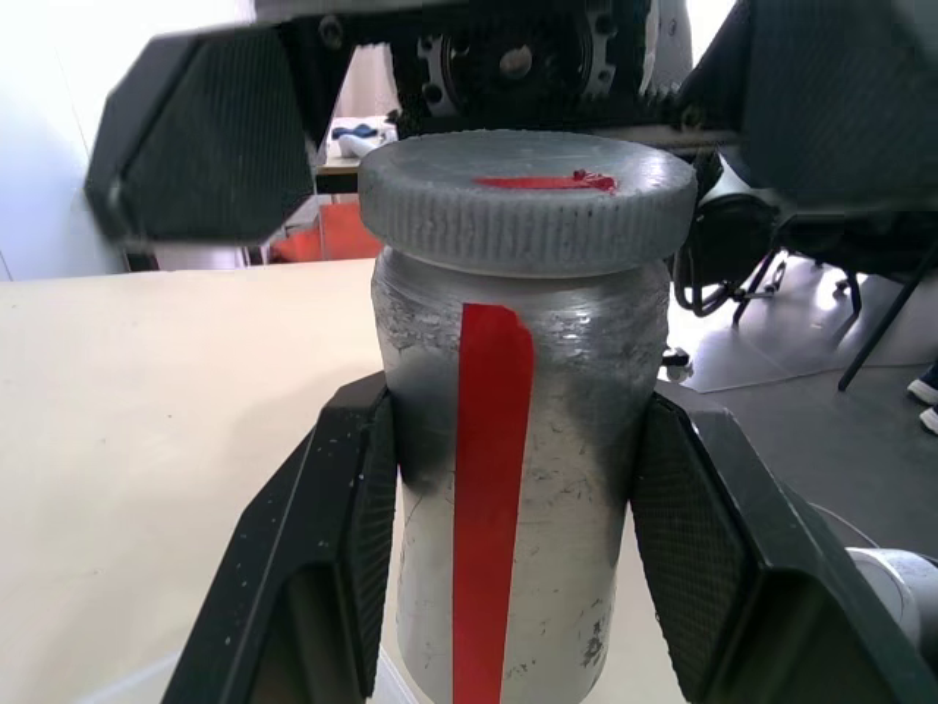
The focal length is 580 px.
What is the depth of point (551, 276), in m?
0.066
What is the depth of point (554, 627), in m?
0.091
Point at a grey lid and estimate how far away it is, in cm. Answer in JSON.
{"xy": [425, 206], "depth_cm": 6.7}
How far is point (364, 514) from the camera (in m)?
0.067
